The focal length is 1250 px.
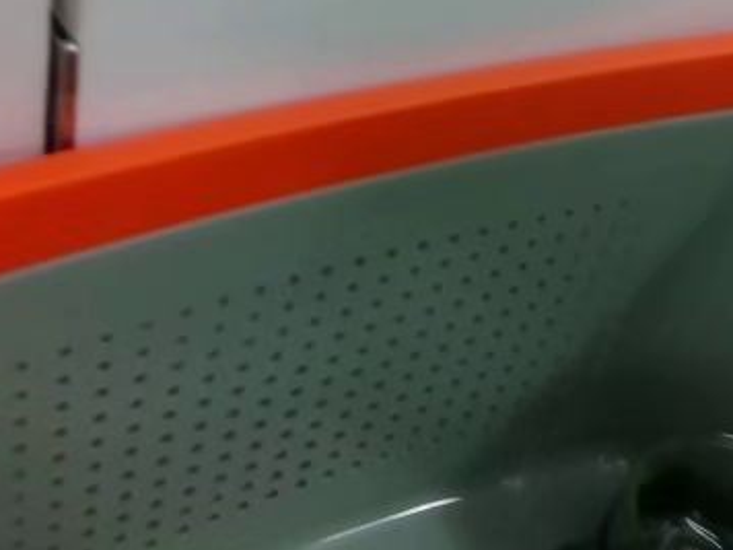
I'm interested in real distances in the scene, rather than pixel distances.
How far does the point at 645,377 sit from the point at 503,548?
3.09 inches

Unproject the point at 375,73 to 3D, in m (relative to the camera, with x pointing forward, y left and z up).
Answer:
(0.301, -0.002, 0.049)

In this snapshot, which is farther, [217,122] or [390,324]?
[390,324]

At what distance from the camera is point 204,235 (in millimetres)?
295

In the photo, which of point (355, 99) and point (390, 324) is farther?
point (390, 324)

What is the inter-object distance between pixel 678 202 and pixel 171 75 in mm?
184

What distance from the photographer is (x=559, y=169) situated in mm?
349

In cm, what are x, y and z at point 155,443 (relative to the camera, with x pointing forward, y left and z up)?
(34.6, 5.7, -4.5)

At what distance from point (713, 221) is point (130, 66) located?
21.3 cm

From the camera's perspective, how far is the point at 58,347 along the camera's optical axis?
0.296 m

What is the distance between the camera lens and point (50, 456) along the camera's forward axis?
325 millimetres

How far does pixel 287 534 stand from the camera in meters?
0.422

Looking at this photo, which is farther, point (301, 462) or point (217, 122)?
point (301, 462)

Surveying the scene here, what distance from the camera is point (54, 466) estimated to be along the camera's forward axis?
12.94 inches

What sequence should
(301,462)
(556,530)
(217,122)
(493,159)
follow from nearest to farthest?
1. (217,122)
2. (493,159)
3. (301,462)
4. (556,530)

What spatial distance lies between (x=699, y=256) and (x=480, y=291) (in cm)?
8.4

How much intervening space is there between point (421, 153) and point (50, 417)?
0.111 metres

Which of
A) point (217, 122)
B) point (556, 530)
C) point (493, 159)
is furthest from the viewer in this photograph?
point (556, 530)

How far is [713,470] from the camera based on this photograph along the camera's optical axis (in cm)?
44.0

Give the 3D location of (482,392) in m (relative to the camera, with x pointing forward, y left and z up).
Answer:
(0.419, -0.039, -0.039)

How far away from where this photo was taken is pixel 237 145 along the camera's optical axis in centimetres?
28.1

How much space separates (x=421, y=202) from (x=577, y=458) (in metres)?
0.180

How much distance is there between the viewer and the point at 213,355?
1.090 ft
